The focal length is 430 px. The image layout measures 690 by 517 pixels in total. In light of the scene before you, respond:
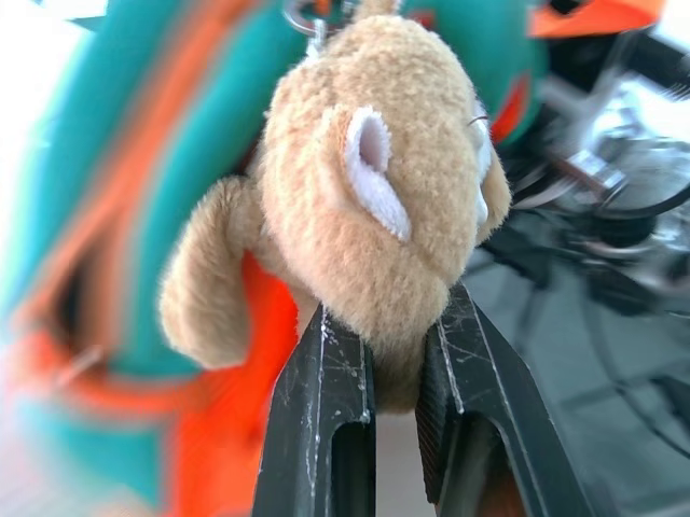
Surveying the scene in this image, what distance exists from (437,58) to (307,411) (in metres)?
0.064

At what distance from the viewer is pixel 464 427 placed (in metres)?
0.061

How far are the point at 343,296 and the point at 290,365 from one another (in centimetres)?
1.4

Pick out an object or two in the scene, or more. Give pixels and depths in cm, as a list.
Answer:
- tan plush animal [371, 200]: 6.4 cm

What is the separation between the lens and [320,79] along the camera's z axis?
0.074 m

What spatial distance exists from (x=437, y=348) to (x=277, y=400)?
0.026m

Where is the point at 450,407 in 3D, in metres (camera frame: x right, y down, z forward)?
(0.015, 0.021, 0.061)

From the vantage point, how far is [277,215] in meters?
0.072

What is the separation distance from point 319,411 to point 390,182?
0.118 feet

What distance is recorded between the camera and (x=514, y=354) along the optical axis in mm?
66

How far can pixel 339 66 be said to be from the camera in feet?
0.242

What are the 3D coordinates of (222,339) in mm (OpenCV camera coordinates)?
(-25, 16, 86)

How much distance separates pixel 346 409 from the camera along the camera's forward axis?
0.059 m

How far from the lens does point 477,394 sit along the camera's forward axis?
0.061 m

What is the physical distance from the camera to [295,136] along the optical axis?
0.071 m
